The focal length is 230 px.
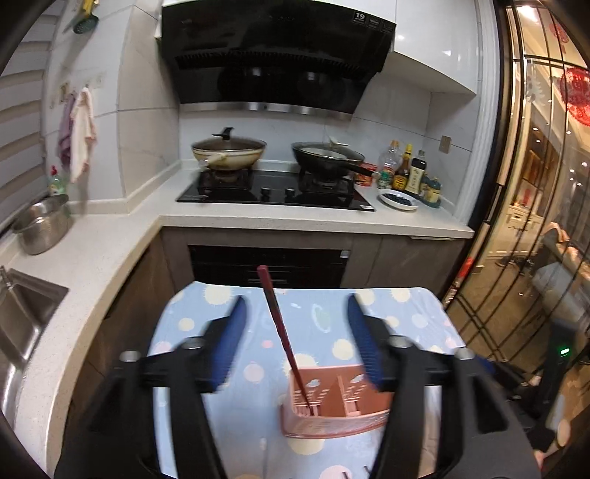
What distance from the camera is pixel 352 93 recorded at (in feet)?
2.961

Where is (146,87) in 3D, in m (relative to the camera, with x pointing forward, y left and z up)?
(0.571, 0.563, 0.570)

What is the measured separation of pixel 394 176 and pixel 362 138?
0.927 feet

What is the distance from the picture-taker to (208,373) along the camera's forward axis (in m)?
0.066

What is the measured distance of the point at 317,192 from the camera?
3.055 feet

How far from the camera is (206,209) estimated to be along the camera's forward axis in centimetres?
71.6

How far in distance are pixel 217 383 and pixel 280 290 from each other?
1.434 ft

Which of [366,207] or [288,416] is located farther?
[366,207]

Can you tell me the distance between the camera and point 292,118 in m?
1.068

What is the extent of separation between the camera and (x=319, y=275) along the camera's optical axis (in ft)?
2.865

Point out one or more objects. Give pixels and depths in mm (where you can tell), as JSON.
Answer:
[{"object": "dark red chopstick", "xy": [282, 335]}, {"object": "steel pot", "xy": [41, 228]}, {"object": "dotted blue tablecloth", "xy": [325, 313], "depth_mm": 467}, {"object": "pink slotted utensil basket", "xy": [334, 409], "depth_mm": 228}, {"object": "counter", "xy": [111, 240], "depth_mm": 493}]

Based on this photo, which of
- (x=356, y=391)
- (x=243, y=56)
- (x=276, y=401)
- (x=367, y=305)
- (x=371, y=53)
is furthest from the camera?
(x=243, y=56)

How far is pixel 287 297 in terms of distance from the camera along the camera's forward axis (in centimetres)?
48.7

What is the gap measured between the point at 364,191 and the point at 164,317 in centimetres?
99.9

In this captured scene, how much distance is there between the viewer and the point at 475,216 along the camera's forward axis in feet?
2.795

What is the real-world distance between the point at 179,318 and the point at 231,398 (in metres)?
0.200

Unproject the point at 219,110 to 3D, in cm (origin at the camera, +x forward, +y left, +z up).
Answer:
(99.3, 39.4, 66.7)

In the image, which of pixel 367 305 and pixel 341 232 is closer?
pixel 367 305
